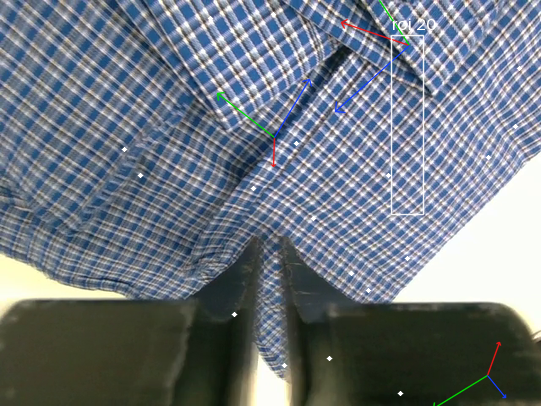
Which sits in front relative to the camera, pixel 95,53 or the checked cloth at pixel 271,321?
Pixel 95,53.
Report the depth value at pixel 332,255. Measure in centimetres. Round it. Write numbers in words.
Seventeen centimetres.
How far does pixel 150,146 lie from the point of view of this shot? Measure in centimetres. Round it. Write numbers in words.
Thirteen centimetres.
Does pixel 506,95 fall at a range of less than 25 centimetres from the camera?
Yep.
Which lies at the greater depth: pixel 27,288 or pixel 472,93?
Pixel 27,288.
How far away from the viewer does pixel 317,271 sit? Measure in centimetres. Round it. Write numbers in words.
Eighteen centimetres.
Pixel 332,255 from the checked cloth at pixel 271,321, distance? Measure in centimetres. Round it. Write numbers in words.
Six centimetres.
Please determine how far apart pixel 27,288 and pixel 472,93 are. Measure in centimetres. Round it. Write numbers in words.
Twenty-four centimetres.
